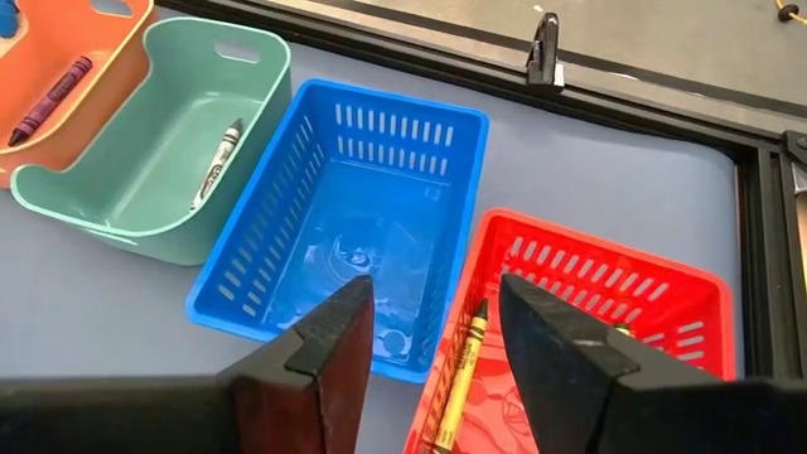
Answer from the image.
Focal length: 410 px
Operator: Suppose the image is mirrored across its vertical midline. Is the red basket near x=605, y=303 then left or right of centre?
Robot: left
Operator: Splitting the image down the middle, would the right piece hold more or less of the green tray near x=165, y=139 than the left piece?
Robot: less
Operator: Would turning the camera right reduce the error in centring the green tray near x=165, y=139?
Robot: no
